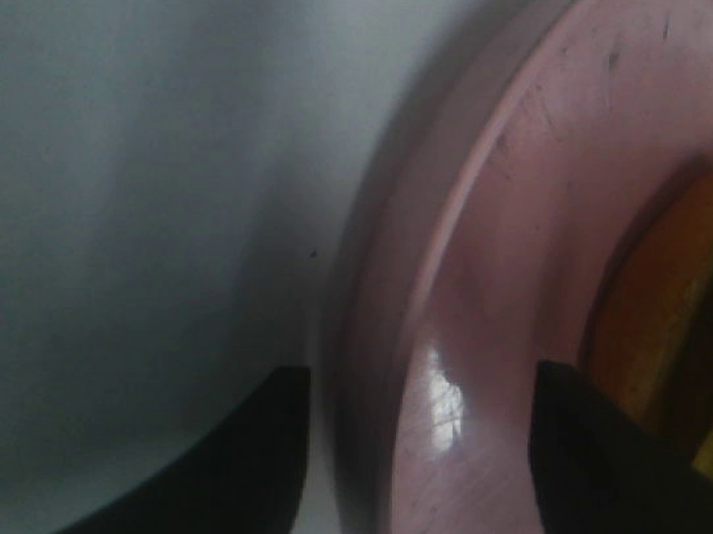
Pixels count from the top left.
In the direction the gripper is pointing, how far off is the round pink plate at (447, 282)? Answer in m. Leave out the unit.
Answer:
0.015
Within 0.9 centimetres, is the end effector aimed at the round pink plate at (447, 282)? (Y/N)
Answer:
N
